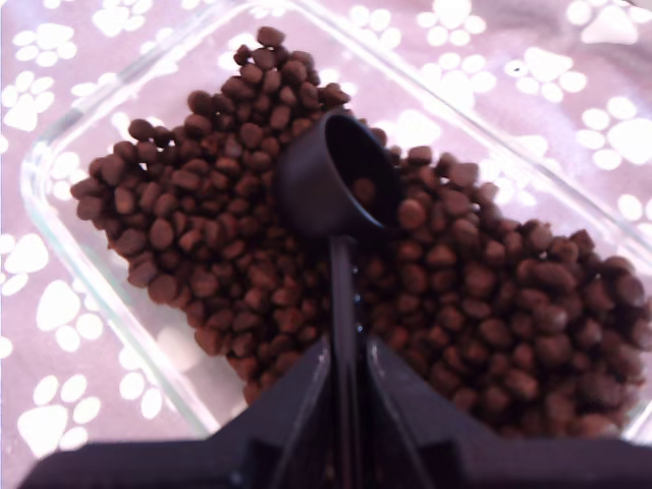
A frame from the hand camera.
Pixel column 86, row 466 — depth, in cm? About 5.6 centimetres
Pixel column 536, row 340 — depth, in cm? About 12.1 centimetres
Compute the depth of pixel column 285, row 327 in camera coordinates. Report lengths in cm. About 15.1 centimetres
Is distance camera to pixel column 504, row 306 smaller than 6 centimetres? No
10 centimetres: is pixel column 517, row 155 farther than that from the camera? Yes
